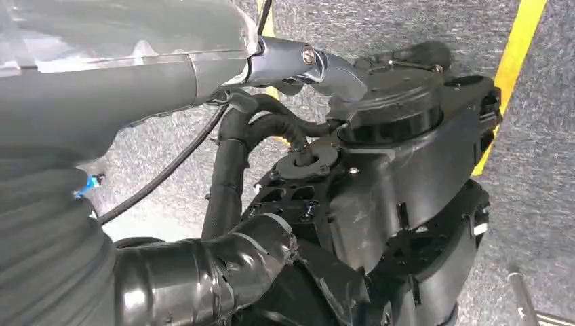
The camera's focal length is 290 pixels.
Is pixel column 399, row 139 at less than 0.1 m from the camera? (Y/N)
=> N.
